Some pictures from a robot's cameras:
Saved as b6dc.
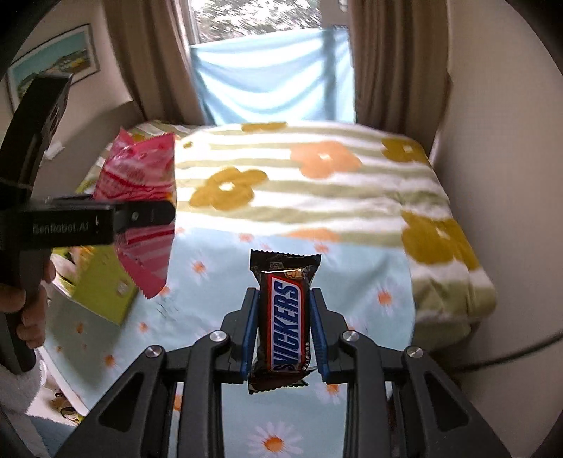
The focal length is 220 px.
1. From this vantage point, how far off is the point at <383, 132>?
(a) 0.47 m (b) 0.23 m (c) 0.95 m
(c)
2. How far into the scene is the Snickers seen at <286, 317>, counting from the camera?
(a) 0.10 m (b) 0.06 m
(a)
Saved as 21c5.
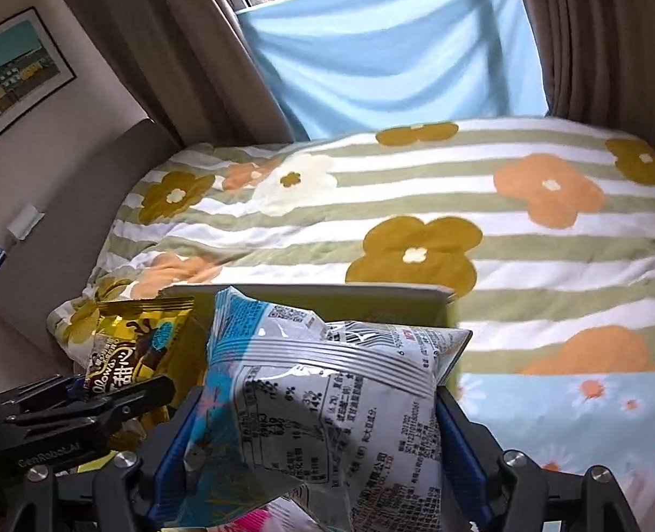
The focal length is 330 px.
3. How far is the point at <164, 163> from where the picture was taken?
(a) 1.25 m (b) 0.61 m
(a)
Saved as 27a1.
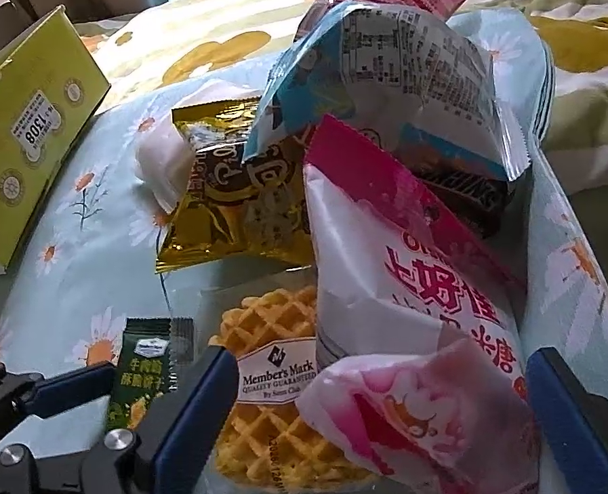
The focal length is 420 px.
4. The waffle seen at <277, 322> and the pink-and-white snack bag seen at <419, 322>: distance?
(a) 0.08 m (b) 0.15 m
(a)
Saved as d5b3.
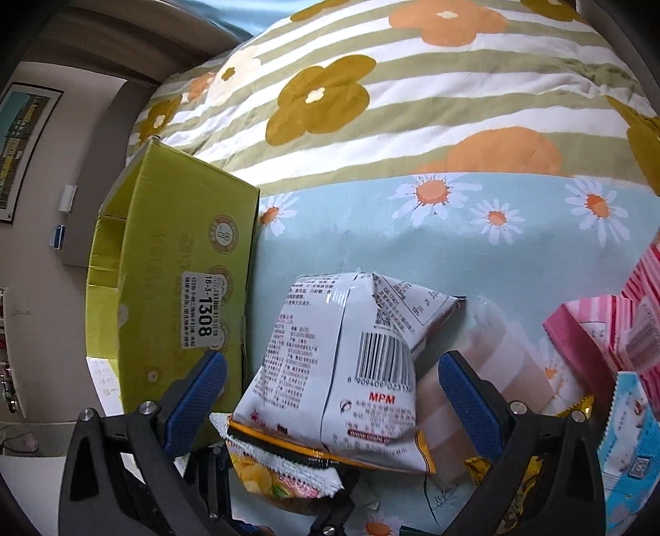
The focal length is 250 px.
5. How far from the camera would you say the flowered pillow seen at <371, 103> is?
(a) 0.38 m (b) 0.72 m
(a)
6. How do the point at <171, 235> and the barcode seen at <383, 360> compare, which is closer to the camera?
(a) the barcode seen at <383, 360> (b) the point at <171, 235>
(a)
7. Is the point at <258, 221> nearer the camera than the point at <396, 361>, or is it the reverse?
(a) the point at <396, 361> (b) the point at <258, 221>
(a)
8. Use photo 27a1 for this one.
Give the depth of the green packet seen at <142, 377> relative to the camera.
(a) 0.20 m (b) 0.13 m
(a)
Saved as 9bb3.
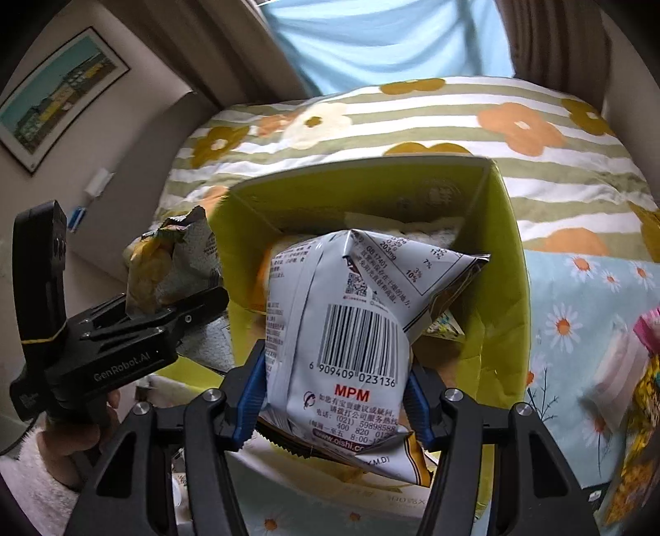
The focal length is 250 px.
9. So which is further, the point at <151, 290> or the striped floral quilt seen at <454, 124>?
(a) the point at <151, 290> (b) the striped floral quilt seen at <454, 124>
(b)
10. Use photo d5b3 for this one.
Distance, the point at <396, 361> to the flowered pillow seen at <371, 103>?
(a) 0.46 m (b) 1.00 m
(a)
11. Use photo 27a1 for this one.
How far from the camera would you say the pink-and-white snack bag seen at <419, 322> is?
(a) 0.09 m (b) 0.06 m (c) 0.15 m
(a)
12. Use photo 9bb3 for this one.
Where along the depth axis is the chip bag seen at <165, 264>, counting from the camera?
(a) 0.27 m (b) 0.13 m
(b)
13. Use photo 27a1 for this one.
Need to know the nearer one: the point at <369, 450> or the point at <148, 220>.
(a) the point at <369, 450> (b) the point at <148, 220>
(a)
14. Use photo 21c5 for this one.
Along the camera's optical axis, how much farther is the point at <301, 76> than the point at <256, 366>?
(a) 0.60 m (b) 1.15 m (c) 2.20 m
(b)
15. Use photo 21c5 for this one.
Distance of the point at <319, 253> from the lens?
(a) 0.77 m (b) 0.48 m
(a)
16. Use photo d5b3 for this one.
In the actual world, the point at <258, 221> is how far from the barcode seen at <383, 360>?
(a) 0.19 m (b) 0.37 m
(a)
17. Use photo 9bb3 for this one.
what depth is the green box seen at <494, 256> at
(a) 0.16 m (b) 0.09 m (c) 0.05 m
(a)
